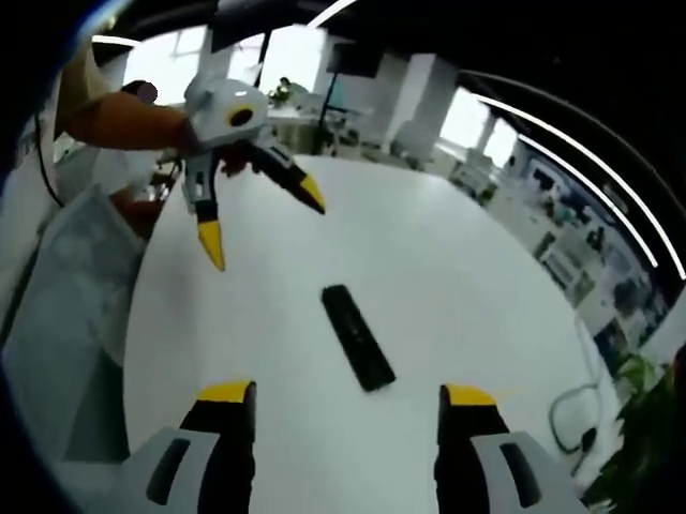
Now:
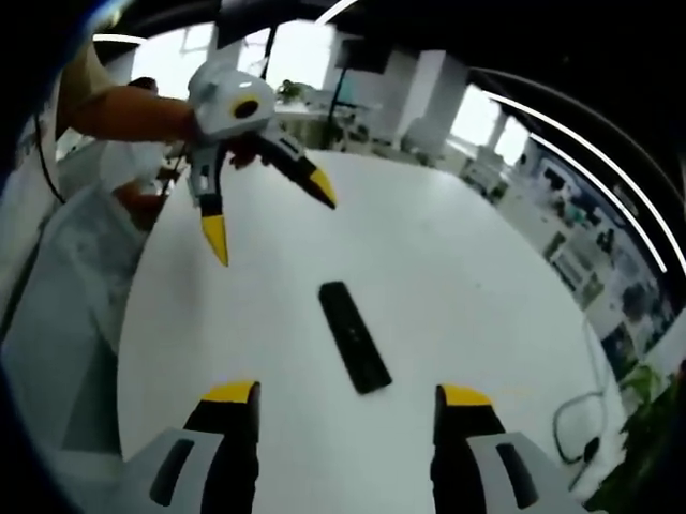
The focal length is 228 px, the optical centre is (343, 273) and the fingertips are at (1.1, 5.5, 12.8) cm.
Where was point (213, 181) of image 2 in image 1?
[208, 188]
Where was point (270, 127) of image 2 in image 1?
[262, 136]
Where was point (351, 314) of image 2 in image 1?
[353, 316]
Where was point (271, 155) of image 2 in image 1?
[262, 163]
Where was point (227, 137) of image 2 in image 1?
[221, 145]
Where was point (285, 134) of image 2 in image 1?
[276, 141]
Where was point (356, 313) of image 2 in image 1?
[359, 315]
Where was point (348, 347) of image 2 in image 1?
[353, 348]
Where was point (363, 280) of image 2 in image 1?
[363, 283]
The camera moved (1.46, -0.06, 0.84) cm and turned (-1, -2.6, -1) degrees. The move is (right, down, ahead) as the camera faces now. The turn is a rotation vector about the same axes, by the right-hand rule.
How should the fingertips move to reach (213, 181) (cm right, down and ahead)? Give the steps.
Match in image 1: (208, 188)
Lens distortion: too large to triangulate
Depth ≈ 17.5 cm
Right of the camera ≈ -12.1 cm
Down from the camera ≈ -8.6 cm
Offset = (right, down, depth) − fingertips = (-12.1, -8.6, 17.5) − (1.1, 5.5, 12.8) = (-13.2, -14.1, 4.7) cm
Between the fingers? no
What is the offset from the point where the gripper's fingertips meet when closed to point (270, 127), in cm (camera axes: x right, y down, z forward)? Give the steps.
Match in image 1: (262, 136)
Lens distortion: too large to triangulate
Depth ≈ 20.3 cm
Right of the camera ≈ -8.0 cm
Down from the camera ≈ -16.0 cm
Offset = (right, down, depth) − fingertips = (-8.0, -16.0, 20.3) − (1.1, 5.5, 12.8) = (-9.1, -21.5, 7.5) cm
Between the fingers? no
